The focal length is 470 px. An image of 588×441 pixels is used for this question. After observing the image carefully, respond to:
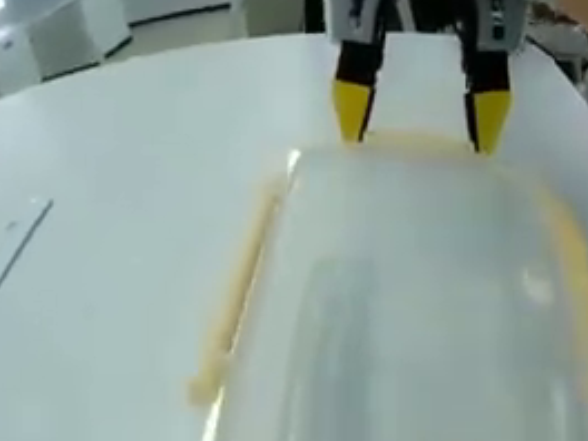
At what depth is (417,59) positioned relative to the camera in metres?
0.59

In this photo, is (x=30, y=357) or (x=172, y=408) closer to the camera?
(x=172, y=408)

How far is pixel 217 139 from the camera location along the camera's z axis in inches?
18.31

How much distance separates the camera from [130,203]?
39.9 centimetres

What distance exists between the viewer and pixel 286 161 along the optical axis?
0.41m

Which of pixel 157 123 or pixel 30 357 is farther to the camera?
pixel 157 123

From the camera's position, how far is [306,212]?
29.5 centimetres

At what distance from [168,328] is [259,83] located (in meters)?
0.38

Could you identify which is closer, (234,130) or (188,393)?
(188,393)

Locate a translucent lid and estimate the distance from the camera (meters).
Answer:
[424, 330], 0.219 meters

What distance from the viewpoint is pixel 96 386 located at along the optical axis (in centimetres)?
25.4

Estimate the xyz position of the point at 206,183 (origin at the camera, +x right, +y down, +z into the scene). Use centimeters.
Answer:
(-7.6, -3.4, 40.2)

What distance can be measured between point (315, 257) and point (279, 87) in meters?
0.34

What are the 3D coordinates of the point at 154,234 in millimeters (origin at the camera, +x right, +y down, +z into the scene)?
(-109, 7, 357)

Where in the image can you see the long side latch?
[234, 286]

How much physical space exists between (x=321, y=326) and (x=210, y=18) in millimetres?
4739

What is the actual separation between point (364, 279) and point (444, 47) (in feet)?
1.68

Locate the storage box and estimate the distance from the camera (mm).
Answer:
(417, 375), 201 mm

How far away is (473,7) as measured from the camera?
0.22 metres

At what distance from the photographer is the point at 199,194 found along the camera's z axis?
389 mm
